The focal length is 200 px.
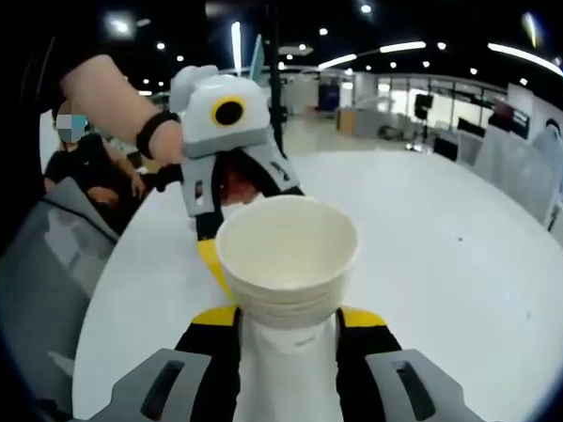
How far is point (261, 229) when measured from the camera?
4.12 inches

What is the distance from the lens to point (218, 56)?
407.8 cm

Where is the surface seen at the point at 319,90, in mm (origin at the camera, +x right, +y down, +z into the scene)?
(1057, -3502, 4965)

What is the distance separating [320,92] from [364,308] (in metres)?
6.054

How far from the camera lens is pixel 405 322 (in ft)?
0.474

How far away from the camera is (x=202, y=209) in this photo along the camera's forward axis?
0.467 feet

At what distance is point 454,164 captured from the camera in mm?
657

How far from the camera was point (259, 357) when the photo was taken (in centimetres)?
13.3

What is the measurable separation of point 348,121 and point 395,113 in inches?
51.55

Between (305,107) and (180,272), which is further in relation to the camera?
(305,107)

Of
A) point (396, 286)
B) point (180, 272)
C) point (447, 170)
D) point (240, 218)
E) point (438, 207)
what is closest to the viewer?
point (240, 218)

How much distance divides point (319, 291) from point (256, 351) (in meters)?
0.118

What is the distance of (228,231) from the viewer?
0.306 feet

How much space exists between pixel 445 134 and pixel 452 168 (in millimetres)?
3996

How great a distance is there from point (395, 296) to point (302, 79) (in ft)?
20.403

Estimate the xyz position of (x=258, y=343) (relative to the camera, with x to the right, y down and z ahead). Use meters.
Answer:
(-0.021, 0.114, 0.145)

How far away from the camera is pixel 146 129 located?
19.2 cm

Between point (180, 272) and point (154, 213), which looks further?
point (154, 213)

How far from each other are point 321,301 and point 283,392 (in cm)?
10.8

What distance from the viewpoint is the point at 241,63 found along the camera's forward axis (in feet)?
15.028

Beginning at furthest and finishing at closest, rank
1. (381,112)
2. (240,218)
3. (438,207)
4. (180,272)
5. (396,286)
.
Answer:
1. (381,112)
2. (438,207)
3. (180,272)
4. (396,286)
5. (240,218)

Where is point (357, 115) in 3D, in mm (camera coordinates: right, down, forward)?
(1879, -2425, 4337)

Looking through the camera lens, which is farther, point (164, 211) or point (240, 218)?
point (164, 211)
